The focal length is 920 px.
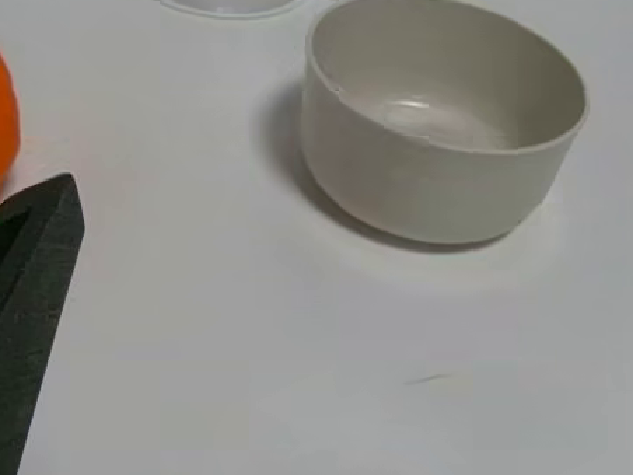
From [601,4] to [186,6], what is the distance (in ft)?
0.900

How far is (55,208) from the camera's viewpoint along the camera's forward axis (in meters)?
0.117

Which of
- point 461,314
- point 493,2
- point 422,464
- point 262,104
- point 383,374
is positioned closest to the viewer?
point 422,464

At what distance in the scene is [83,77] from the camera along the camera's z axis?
16.15 inches

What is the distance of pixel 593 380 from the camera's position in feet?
1.059

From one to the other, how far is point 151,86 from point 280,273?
130 millimetres

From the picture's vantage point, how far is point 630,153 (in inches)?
17.63

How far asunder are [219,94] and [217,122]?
2.3 cm

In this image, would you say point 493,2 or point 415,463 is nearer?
point 415,463

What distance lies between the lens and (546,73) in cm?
39.0

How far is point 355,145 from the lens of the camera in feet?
1.105

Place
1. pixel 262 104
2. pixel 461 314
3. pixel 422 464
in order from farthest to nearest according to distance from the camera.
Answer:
pixel 262 104 > pixel 461 314 > pixel 422 464

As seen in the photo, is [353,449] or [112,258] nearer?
[353,449]

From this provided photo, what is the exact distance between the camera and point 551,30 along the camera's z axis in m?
0.540

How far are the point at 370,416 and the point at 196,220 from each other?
0.350 ft

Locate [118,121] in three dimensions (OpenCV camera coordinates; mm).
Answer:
(-84, -49, 390)

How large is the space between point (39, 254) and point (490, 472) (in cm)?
20.7

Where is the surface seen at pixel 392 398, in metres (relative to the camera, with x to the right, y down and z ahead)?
(0.025, 0.053, 0.299)

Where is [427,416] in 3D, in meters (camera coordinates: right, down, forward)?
(0.037, 0.059, 0.297)

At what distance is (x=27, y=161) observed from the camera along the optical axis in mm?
358

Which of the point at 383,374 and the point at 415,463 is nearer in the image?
the point at 415,463

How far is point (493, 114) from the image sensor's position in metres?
0.417

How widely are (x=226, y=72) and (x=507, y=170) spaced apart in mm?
165
